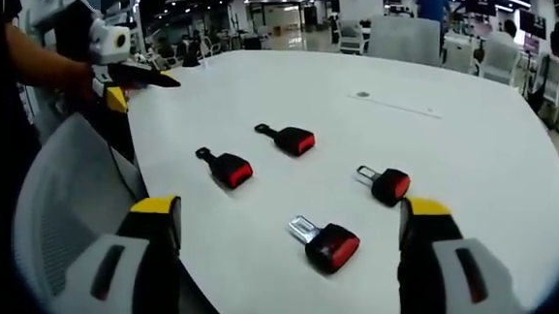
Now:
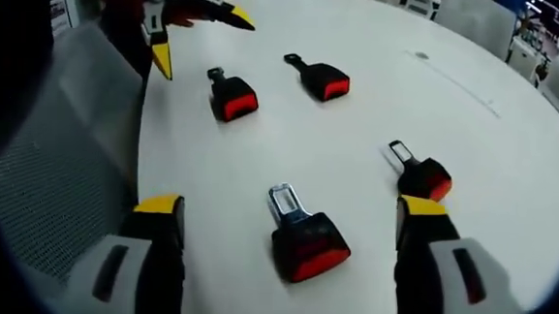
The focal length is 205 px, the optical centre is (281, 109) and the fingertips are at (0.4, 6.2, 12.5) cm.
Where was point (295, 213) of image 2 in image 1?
[312, 231]
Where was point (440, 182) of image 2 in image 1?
[400, 181]
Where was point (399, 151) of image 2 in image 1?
[365, 172]
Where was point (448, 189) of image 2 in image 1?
[407, 184]
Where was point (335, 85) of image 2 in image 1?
[304, 142]
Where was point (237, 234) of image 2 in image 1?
[276, 258]
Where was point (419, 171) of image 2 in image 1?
[383, 180]
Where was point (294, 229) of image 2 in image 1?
[317, 237]
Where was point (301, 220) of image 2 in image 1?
[319, 232]
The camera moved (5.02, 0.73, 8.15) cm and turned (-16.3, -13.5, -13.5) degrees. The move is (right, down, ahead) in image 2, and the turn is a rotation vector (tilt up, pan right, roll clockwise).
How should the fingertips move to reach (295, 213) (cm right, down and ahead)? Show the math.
Match in image 1: (312, 231)
Lens distortion: significant, but it mostly cancels in the depth
Without the rotation = (312, 231) rotated by (16.3, 13.5, 13.5) degrees = (335, 175)
Parallax in x = 335 - 295 = 40 px
Pixels from centre = 335 - 281 = 54 px
Depth = (focal length × move right - pixels from centre × move ahead) / parallax = (205 × 5.02 - 54 × 8.15) / 40 = (1029.1 - 440.1) / 40 = 589 / 40 = 14.7 cm
Right of the camera ≈ 1.1 cm
Down from the camera ≈ 8.2 cm
Offset = (right, down, depth) - fingertips = (1.1, 8.2, 14.7) - (0.4, 6.2, 12.5) = (0.7, 2.0, 2.2) cm
Would the fingertips close on that exact spot? no
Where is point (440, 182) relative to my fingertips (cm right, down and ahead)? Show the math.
Match in image 1: (400, 181)
Lens distortion: too large to triangulate
Estimated depth ≈ 13.9 cm
Right of the camera ≈ 14.8 cm
Down from the camera ≈ 6.9 cm
Offset = (right, down, depth) - fingertips = (14.8, 6.9, 13.9) - (0.4, 6.2, 12.5) = (14.4, 0.7, 1.4) cm
Would the fingertips close on that exact spot? no
